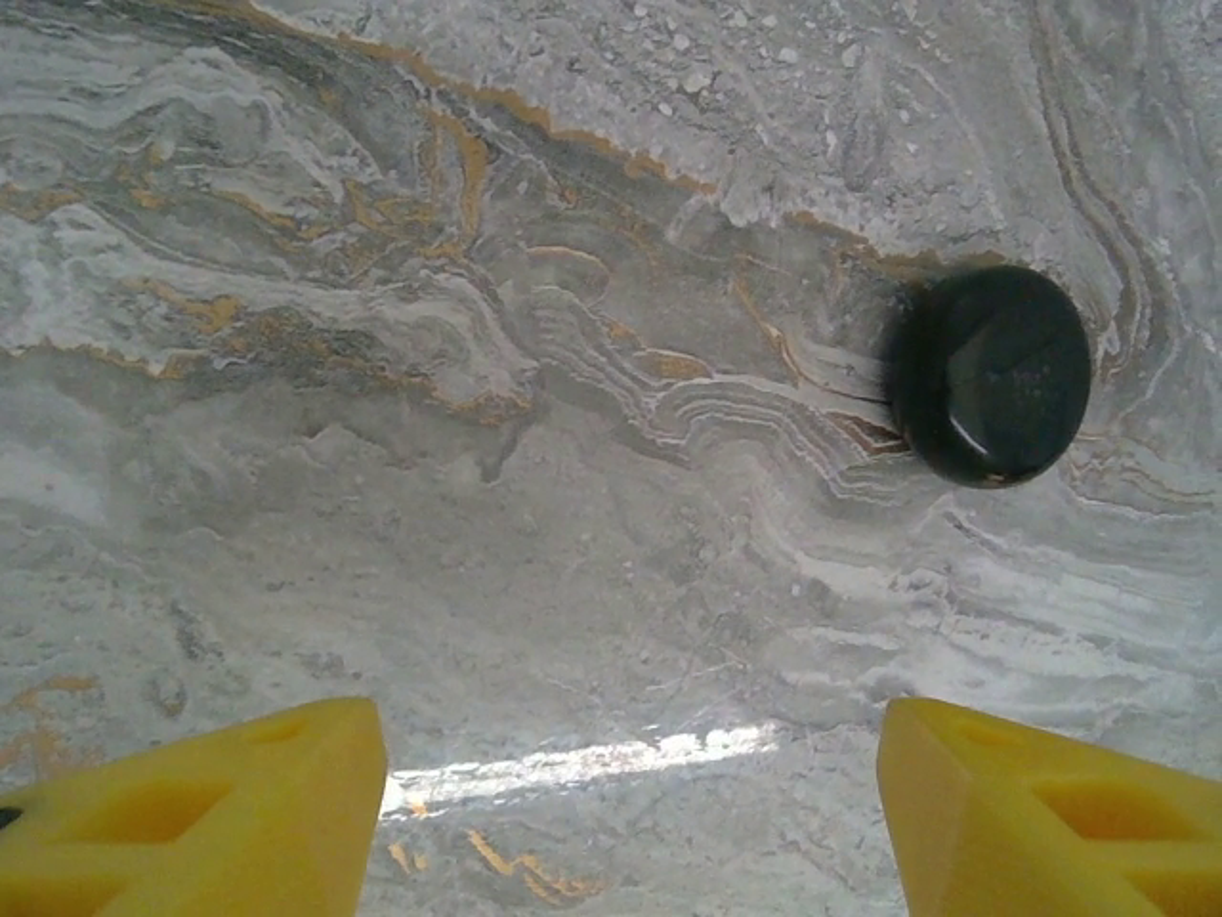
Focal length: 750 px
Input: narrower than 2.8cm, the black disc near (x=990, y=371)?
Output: no
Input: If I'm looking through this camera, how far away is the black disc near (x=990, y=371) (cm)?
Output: 15.9cm
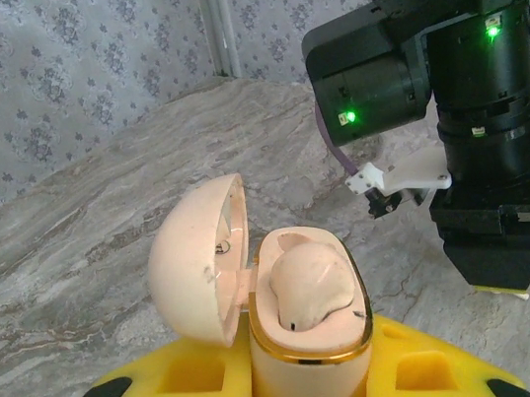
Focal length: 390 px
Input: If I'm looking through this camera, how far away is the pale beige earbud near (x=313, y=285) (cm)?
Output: 6.9cm
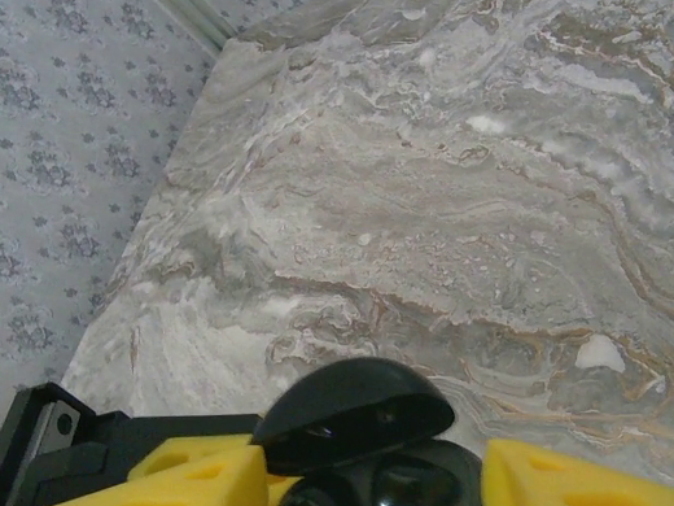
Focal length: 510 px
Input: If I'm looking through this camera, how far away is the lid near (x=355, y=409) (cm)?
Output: 9.2cm
